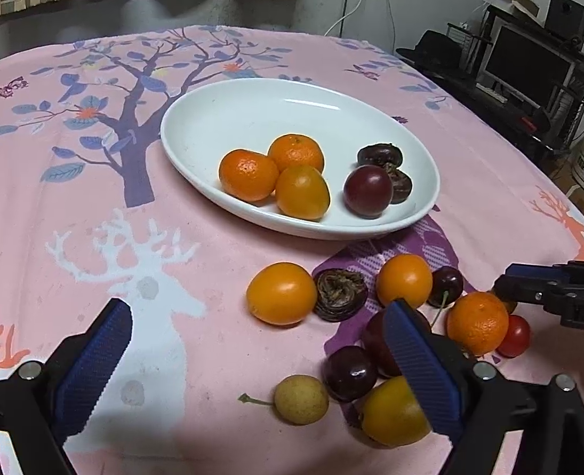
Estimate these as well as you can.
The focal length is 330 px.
Input: delta depth the spot at pixel (29, 230) vs the spot at pixel (440, 353)? (Unit: mm) Answer in a sentence.
Output: In this image, the spot at pixel (29, 230) is behind the spot at pixel (440, 353) by roughly 100 mm.
Input: delta depth the spot at pixel (374, 409) vs the spot at pixel (108, 331)? (Unit: mm) Answer in a sentence.
Output: In this image, the spot at pixel (374, 409) is behind the spot at pixel (108, 331) by roughly 51 mm.
Input: delta depth the spot at pixel (369, 460) vs the spot at pixel (34, 398)? (Unit: mm) Answer in a sentence.
Output: In this image, the spot at pixel (369, 460) is behind the spot at pixel (34, 398) by roughly 87 mm.
Input: If I'm looking through this camera, how far away is the spot at pixel (512, 198)? (Unit: mm) Answer in a sentence.
Output: The depth of the spot at pixel (512, 198) is 341 mm.
Input: Checking: how far is the spot at pixel (374, 409) from the spot at pixel (29, 230)? (Unit: mm) Answer in a sentence.
Output: A string stretched from the spot at pixel (374, 409) to the spot at pixel (29, 230) would measure 249 mm.
Input: The spot at pixel (512, 198) is how far from the spot at pixel (440, 353)? (Unit: mm) Answer in a sentence.
Output: The spot at pixel (512, 198) lies at a distance from the spot at pixel (440, 353) of about 357 mm.
Input: Find the real distance, not the image one, between the spot at pixel (34, 398) and the spot at pixel (108, 331). (Unit: mm) Answer in a sentence.
Output: The spot at pixel (108, 331) lies at a distance from the spot at pixel (34, 398) of about 37 mm.
